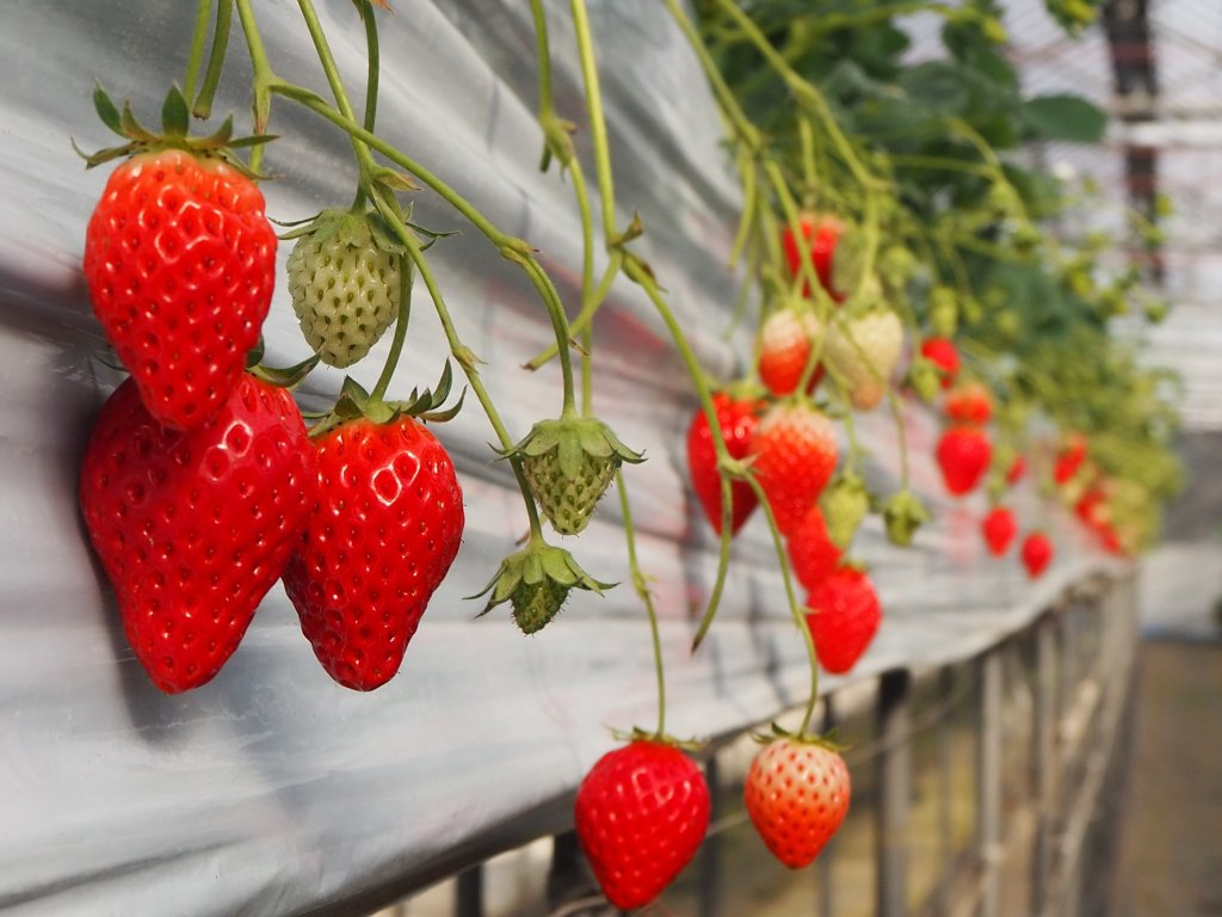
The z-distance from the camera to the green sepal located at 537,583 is 44.6 centimetres.
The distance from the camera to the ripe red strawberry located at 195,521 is 38.9 centimetres.
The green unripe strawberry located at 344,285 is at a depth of 38.3 centimetres.
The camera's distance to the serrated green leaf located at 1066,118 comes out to 125.8 centimetres.
